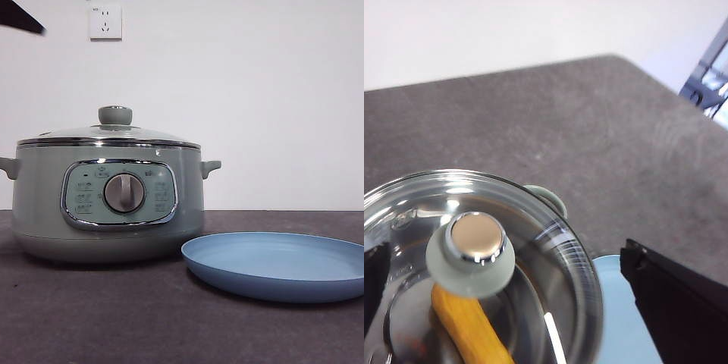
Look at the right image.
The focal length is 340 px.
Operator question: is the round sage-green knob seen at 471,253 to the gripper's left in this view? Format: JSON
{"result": true}

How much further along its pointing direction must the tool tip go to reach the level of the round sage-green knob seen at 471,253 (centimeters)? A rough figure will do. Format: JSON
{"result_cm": 10}

